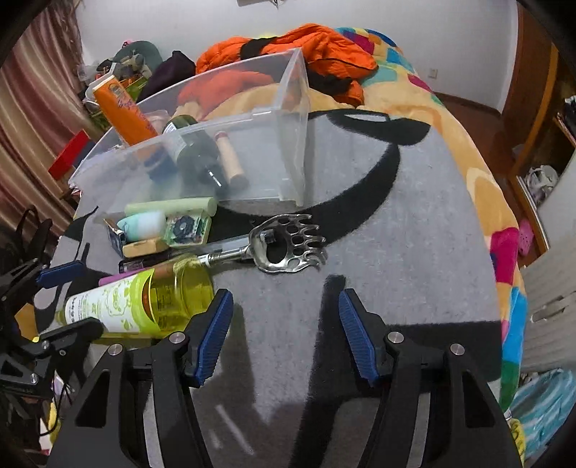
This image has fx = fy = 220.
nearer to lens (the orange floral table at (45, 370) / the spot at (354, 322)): No orange floral table in this image.
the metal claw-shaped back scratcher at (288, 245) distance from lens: 14.2 centimetres.
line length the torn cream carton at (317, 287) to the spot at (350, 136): Not in frame.
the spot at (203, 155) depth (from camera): 13.0 centimetres.
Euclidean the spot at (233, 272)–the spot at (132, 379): 9.6 centimetres.
